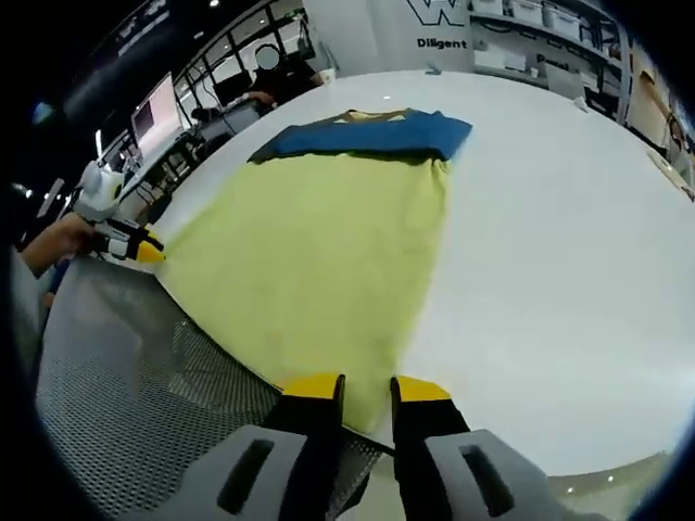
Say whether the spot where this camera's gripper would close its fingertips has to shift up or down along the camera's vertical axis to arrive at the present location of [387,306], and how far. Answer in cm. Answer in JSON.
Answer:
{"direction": "up", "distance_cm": 3.3}

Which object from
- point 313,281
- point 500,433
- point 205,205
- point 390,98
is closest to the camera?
point 500,433

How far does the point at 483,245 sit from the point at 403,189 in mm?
95

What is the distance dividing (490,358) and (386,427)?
7.4cm

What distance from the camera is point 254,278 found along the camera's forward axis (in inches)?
7.55

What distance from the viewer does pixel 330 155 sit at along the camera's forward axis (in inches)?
11.22

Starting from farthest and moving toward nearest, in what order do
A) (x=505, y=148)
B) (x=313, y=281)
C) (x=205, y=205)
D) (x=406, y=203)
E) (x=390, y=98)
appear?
(x=390, y=98)
(x=205, y=205)
(x=505, y=148)
(x=406, y=203)
(x=313, y=281)

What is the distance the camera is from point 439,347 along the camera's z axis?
12.9cm

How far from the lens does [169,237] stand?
309mm

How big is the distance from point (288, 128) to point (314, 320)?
44.3cm

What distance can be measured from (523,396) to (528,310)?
0.058m

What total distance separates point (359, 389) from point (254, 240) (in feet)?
0.589

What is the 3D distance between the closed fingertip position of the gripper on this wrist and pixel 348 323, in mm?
35

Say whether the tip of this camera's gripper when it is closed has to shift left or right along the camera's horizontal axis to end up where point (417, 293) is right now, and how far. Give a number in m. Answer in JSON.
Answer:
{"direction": "right", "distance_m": 0.027}

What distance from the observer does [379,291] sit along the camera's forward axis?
0.157 meters

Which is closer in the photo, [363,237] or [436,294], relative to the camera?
[436,294]

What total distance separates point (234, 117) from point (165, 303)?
2.430 m

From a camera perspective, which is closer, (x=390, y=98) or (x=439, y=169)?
(x=439, y=169)

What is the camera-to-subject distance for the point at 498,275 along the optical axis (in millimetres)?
144

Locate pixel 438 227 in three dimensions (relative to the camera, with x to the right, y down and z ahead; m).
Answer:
(0.063, -0.036, 0.177)

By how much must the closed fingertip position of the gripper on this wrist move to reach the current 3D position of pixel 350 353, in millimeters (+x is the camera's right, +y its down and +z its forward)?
(-17, -5, 9)

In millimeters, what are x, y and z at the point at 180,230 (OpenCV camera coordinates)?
(-307, -72, 301)

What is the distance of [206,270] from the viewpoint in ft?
0.717

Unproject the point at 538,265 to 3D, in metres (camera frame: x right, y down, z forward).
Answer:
(0.138, -0.005, 0.139)

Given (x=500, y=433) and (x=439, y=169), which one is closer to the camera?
(x=500, y=433)

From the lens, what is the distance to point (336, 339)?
14.4 cm

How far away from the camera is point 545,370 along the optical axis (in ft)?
0.326
